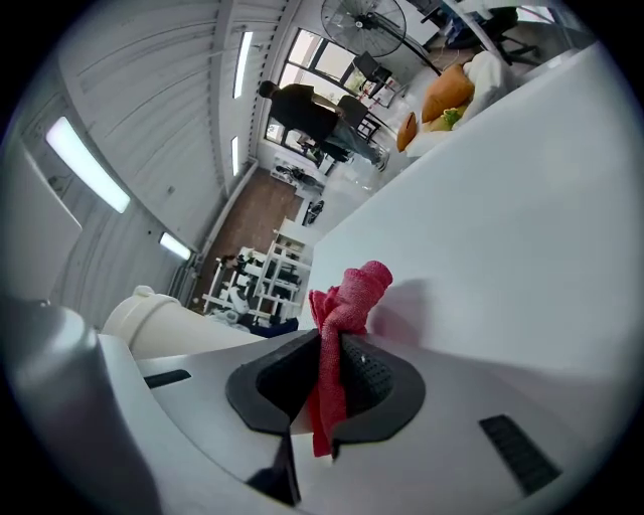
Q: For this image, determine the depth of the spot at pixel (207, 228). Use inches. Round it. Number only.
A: 149
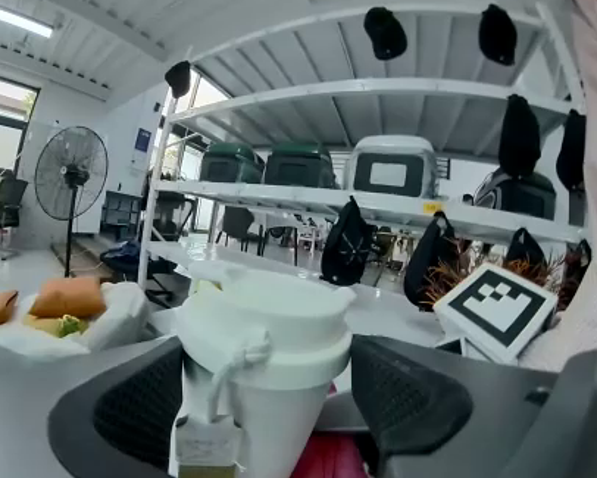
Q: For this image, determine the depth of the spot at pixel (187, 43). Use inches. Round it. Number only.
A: 74
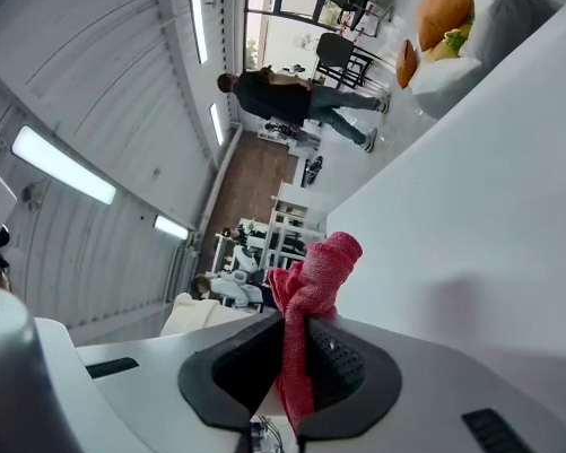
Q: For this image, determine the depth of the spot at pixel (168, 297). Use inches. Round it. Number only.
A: 133
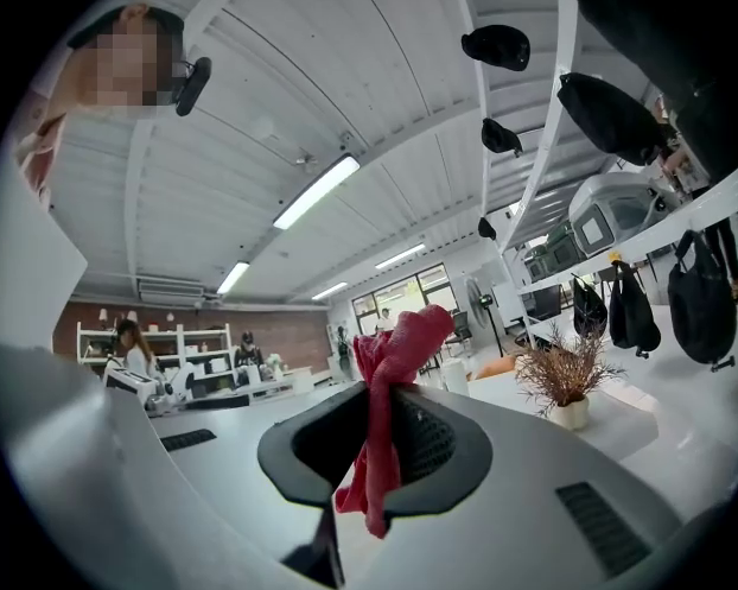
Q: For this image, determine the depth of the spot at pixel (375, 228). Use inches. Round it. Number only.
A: 128
